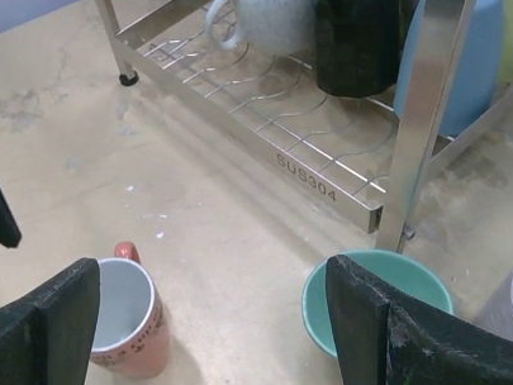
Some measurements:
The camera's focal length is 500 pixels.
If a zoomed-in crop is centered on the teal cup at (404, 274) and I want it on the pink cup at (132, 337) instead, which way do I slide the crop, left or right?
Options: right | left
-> left
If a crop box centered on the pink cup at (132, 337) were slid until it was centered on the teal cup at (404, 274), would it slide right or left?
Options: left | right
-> right
